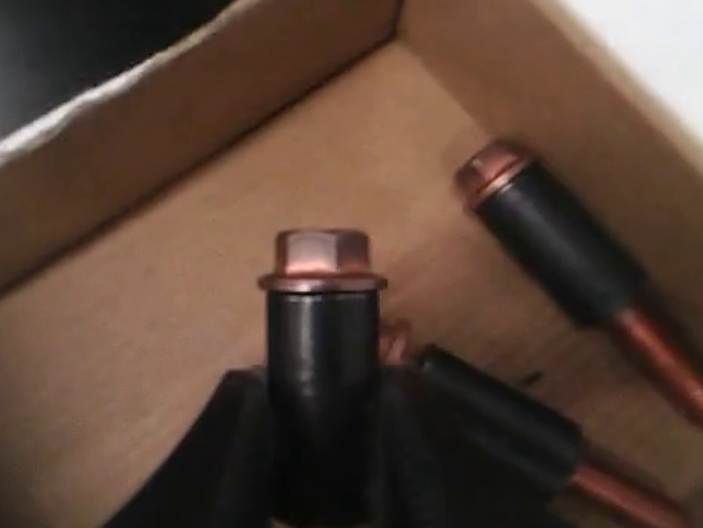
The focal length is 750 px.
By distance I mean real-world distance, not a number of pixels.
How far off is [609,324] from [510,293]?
1.9cm

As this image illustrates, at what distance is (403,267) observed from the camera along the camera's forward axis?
0.157 meters

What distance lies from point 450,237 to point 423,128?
0.024 m

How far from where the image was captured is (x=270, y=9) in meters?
0.120

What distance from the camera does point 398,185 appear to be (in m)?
0.159

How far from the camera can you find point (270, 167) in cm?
15.7

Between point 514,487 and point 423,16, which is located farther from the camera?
point 423,16

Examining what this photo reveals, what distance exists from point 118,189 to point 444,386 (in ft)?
0.233

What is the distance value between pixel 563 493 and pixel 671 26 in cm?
10.3

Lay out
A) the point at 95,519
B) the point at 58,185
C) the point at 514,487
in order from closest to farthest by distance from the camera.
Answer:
the point at 514,487, the point at 58,185, the point at 95,519

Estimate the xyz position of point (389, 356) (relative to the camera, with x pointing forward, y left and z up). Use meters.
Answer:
(0.141, -0.007, -0.017)

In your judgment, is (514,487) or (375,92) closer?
(514,487)

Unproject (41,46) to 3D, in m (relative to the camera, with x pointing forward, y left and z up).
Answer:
(0.157, 0.067, 0.047)

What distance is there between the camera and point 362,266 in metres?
0.108

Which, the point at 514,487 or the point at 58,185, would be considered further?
the point at 58,185

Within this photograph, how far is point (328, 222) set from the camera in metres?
0.157

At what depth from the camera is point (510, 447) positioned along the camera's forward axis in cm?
13.7

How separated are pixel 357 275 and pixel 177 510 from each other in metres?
0.041

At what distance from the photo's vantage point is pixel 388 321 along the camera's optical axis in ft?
0.507

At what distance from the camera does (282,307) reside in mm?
106

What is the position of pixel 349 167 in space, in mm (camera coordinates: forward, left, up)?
(159, 0, 21)

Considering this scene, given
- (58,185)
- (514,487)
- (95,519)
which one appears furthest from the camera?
(95,519)

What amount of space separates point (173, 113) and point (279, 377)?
0.052 meters
